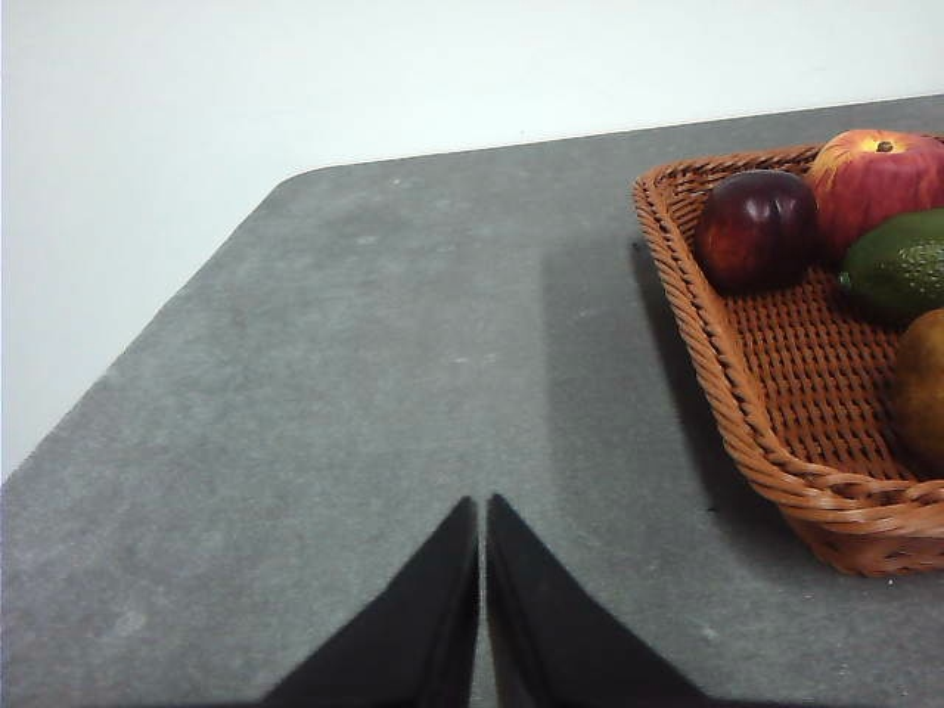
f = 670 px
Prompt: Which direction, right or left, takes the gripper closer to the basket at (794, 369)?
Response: Right

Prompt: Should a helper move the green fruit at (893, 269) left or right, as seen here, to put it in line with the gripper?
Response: Left

